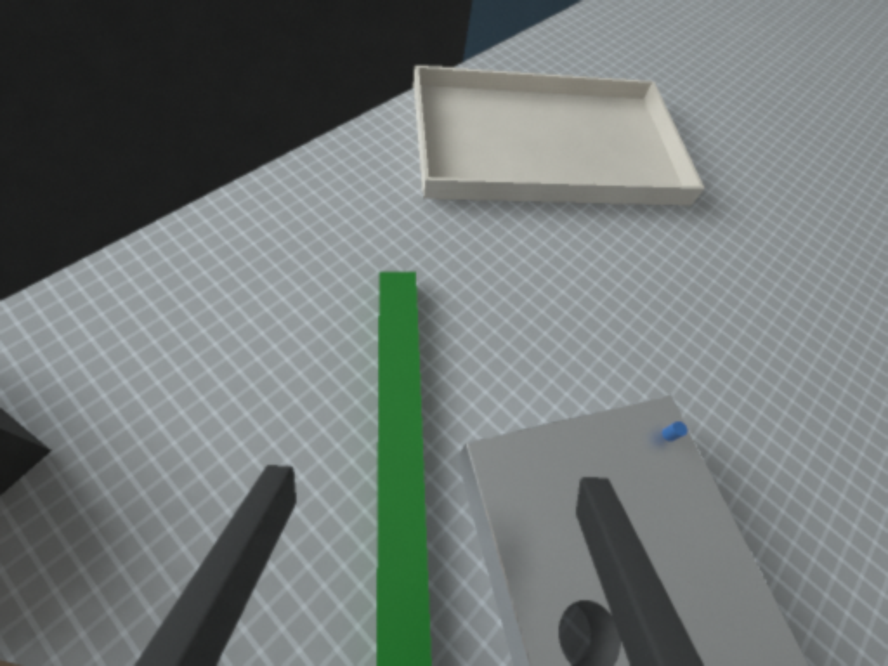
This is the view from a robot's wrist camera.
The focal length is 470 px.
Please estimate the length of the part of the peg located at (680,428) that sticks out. about 0.7 centimeters
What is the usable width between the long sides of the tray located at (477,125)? about 8.8 centimeters
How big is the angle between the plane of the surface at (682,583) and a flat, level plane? about 0°
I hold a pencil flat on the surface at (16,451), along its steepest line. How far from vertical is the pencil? about 0°
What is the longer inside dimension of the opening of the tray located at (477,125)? about 14.5 centimeters
